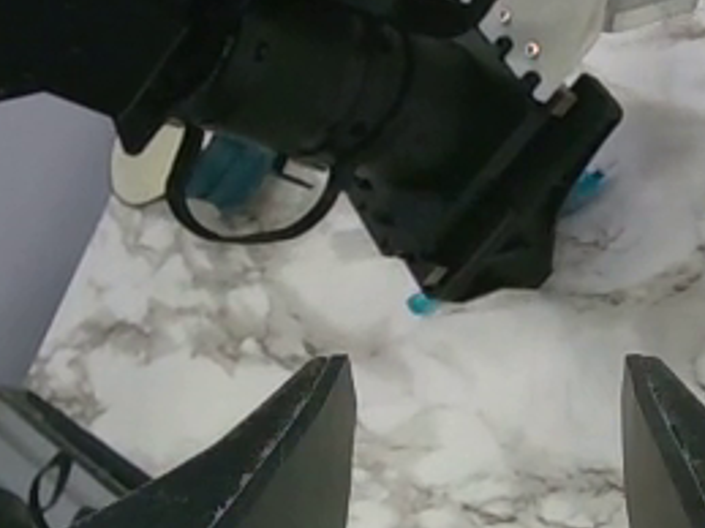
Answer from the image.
- Now determine: the spot at column 4, row 349 or the spot at column 257, row 526, which is farther from the camera?
- The spot at column 4, row 349.
- Give me the range from the camera to the spot at column 93, row 91. (Unit: millimetres) A rough figure will do. Spell it out.
- Two hundred ninety-eight millimetres.
- Out of the spot at column 545, row 246 and the spot at column 374, row 178, which is closer in?
- The spot at column 374, row 178.
- How far back from the lens is the spot at column 115, row 17 (millimetres)? A rough figure will do. Spell it out.
- Two hundred eighty-three millimetres.
- Distance of the spot at column 42, row 23 from the lens (millimetres)? A rough figure will do. Spell it out.
- Two hundred eighty-two millimetres.
- need distance the spot at column 4, row 349 to the spot at column 374, row 178
(Unit: millimetres) A rough figure will do. Spell it out.
- Five hundred twenty-two millimetres.
